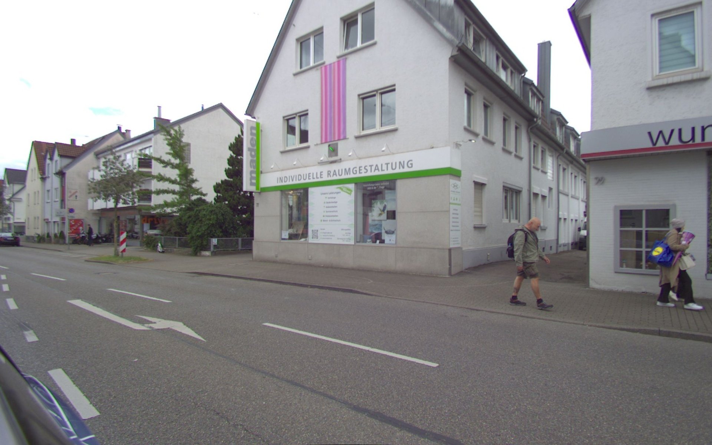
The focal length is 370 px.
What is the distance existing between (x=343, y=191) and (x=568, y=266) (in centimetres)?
863

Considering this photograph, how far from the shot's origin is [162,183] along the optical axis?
1214 inches

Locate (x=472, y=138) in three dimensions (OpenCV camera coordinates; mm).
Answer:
(4104, -2721, 12482)

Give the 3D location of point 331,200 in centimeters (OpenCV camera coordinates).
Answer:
(-73, -75, 1402)

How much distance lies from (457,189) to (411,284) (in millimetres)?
3337

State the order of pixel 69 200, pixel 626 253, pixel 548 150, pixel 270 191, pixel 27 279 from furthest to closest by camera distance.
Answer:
pixel 69 200 > pixel 548 150 > pixel 270 191 > pixel 27 279 > pixel 626 253

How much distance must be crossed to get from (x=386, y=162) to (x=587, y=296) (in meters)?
6.89

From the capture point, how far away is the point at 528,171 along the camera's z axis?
58.7ft

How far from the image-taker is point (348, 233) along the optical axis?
13.5 meters

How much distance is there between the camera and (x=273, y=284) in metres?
10.8

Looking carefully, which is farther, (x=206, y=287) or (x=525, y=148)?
(x=525, y=148)

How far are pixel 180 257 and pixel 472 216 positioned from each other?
51.8ft

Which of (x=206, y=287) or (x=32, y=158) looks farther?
(x=32, y=158)

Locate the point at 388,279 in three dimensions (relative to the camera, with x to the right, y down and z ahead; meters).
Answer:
(1.11, 1.65, 10.79)

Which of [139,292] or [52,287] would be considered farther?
[52,287]

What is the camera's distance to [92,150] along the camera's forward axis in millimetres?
39413

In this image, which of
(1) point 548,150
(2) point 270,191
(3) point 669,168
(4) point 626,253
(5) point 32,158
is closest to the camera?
(3) point 669,168

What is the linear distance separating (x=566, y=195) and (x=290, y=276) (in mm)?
22087

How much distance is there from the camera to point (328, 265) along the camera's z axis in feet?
45.9

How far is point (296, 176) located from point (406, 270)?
624 centimetres

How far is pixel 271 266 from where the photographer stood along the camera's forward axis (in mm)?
14680

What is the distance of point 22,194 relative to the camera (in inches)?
2251

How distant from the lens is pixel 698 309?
262 inches
